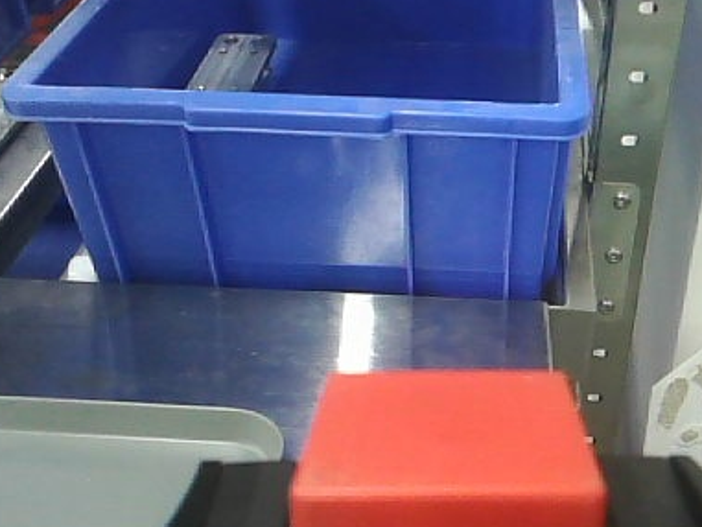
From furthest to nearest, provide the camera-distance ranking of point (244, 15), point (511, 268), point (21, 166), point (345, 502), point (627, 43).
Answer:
point (244, 15) → point (21, 166) → point (627, 43) → point (511, 268) → point (345, 502)

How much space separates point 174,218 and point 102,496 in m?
0.209

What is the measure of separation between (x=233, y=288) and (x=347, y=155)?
0.425ft

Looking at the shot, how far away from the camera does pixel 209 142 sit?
56.6 centimetres

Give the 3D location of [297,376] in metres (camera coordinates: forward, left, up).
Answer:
(0.535, 0.030, -0.065)

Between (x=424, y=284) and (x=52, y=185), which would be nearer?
(x=424, y=284)

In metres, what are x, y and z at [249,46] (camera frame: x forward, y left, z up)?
(0.846, 0.090, 0.195)

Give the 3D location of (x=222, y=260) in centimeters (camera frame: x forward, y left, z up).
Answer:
(62.6, 8.5, 0.2)

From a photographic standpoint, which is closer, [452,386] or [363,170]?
[452,386]

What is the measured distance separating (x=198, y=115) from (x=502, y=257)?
0.206 meters

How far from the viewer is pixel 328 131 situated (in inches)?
20.94

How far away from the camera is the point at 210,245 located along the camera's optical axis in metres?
0.617

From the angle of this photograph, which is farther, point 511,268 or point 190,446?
point 511,268

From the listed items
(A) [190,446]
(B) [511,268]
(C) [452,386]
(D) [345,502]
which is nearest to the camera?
(D) [345,502]

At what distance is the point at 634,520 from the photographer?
3.66 inches

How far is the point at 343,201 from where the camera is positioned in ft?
1.905

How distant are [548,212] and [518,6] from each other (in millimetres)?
420

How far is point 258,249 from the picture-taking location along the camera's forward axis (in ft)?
2.019

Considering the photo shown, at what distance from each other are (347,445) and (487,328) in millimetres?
476

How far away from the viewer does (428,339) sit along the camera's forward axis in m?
0.561

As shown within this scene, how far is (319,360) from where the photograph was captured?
1.800 ft

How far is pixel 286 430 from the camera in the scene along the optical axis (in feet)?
1.625

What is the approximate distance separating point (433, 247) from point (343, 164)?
0.082 metres
